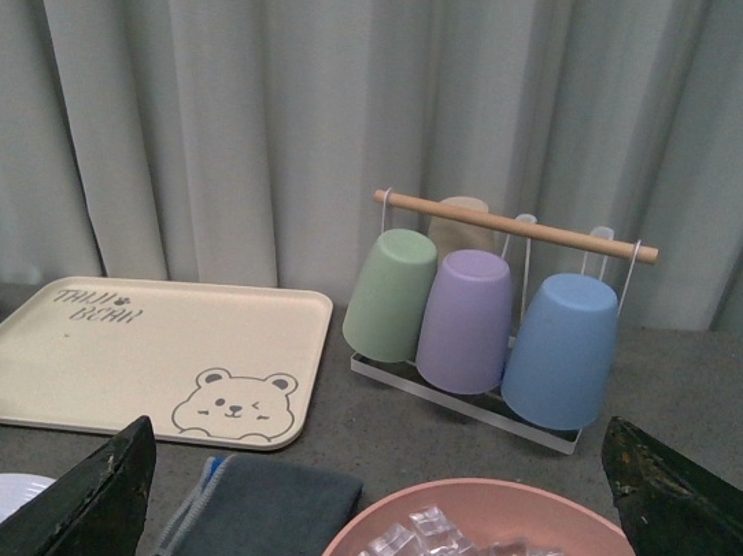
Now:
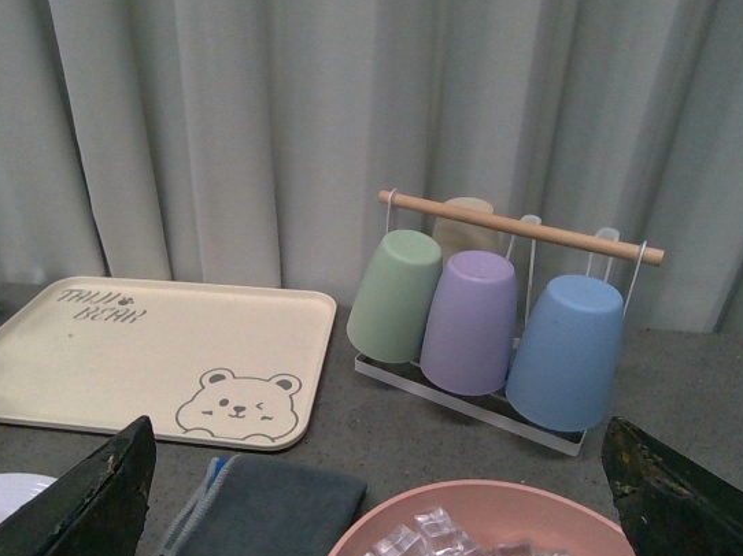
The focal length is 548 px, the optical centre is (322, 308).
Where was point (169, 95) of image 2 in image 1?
[164, 95]
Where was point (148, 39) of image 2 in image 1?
[143, 38]
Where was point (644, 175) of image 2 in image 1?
[639, 174]
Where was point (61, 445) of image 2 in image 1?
[56, 446]
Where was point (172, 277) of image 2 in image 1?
[168, 277]
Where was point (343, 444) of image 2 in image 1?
[339, 443]
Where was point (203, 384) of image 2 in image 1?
[199, 383]
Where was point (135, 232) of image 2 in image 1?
[131, 232]
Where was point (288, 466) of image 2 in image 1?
[284, 465]
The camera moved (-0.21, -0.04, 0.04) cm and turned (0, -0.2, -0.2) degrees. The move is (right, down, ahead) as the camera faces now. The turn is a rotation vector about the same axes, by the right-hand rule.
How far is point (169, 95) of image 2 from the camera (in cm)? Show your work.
In image 1: (164, 95)
Lens distortion: small
With the camera's turn undone = (164, 95) rotated by (0, 0.2, 0.2) degrees = (167, 95)
Shift in x = 167 - 169 = -2 px, too small to triangulate
Estimated depth ≈ 60.6 cm
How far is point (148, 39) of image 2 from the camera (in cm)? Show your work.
In image 1: (143, 38)
Lens distortion: small
With the camera's turn undone = (143, 38) rotated by (0, 0.2, 0.2) degrees = (146, 38)
Shift in x = 146 - 148 = -2 px, too small to triangulate
Estimated depth ≈ 58.1 cm
